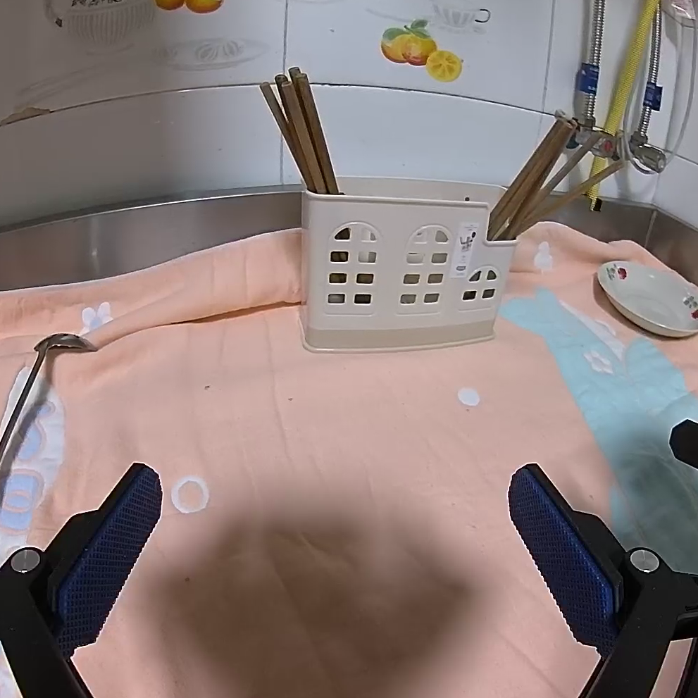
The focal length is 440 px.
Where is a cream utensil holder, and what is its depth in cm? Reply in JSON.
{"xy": [401, 270], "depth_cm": 34.8}
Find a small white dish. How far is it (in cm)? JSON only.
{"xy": [654, 308], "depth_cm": 48.3}
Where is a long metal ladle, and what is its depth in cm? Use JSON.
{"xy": [13, 425], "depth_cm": 25.5}
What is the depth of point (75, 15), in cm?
25.5
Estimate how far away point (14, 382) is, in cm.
28.2
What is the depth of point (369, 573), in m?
0.218
